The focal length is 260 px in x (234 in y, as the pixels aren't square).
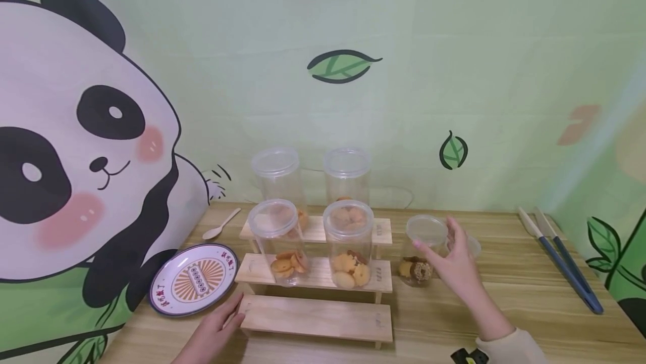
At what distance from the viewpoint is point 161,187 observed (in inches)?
24.49

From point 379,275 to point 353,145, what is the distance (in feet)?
1.079

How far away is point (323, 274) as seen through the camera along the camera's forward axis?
496mm

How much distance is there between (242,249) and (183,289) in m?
0.158

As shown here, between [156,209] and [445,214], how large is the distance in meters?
0.757

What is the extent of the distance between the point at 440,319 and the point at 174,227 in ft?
2.187

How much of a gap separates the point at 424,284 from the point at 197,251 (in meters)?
0.568

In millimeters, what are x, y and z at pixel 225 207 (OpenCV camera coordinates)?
(-333, 91, 855)

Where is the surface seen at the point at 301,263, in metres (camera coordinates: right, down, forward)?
(-0.048, 0.167, 0.481)

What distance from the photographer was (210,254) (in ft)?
2.230

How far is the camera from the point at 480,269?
24.23 inches

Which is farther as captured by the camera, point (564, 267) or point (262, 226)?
point (564, 267)

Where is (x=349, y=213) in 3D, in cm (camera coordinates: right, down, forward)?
(4.2, 6.5, 48.6)

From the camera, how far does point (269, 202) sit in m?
0.410

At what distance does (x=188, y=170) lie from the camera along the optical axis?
2.374 ft

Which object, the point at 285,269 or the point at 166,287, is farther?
the point at 166,287

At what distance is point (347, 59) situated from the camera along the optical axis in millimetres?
494

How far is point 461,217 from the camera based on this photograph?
2.481 ft

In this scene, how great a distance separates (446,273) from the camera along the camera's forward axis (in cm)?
40.5

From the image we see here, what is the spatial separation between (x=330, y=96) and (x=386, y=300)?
0.499 metres
